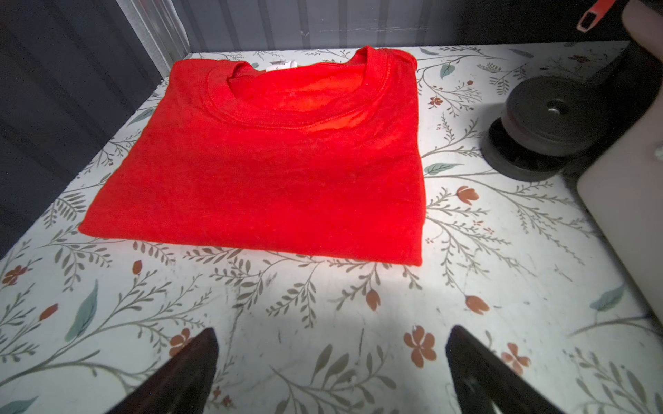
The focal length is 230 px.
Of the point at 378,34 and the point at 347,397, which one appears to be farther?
the point at 378,34

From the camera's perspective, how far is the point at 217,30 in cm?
35.6

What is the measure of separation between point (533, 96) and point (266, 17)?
13.68 inches

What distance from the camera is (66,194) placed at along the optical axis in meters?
0.196

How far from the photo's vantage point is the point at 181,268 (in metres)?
0.153

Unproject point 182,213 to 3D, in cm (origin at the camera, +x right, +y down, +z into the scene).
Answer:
(-10.0, 0.4, 15.6)

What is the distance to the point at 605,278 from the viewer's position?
0.133 metres

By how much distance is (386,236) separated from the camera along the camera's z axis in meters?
0.142

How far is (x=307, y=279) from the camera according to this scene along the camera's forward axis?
0.144 m

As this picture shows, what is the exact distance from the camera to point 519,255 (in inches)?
5.66

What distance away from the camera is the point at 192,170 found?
0.581ft

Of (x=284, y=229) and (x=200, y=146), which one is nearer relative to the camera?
(x=284, y=229)

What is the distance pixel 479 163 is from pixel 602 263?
9.2cm

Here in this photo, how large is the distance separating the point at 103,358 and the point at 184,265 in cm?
5.6

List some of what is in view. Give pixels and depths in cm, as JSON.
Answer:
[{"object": "folded red T-shirt", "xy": [268, 171], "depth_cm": 17.2}, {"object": "luggage wheel", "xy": [549, 118], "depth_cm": 15.0}]

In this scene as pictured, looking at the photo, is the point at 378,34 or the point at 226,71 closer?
the point at 226,71

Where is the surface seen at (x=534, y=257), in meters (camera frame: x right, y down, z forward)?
(0.125, 0.029, 0.142)

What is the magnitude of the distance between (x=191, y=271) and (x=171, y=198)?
0.169ft
